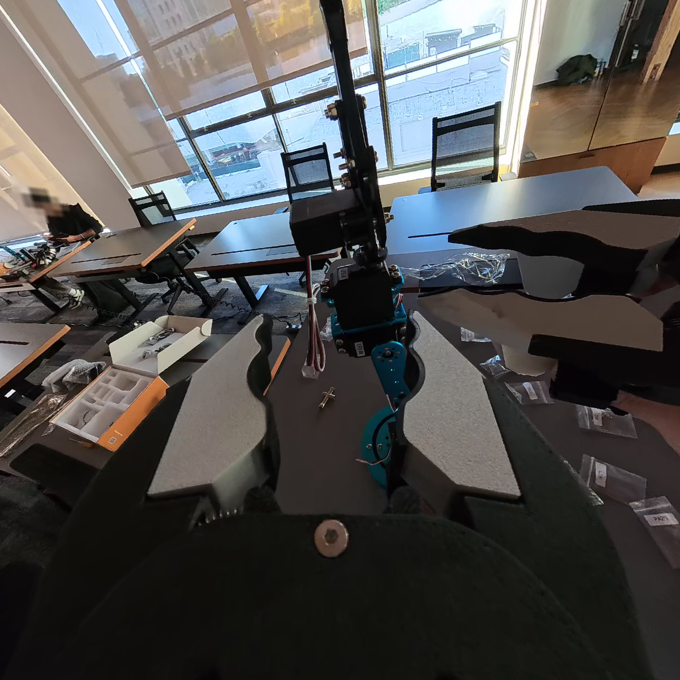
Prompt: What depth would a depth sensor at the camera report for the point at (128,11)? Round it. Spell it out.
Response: two hundred eighty-two centimetres

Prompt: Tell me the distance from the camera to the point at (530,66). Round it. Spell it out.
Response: two hundred fifteen centimetres

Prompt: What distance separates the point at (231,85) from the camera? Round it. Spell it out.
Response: three hundred eight centimetres

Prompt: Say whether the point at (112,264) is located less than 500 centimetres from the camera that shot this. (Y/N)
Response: Y

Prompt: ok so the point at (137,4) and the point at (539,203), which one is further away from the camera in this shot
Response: the point at (137,4)

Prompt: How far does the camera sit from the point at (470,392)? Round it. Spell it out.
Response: nine centimetres

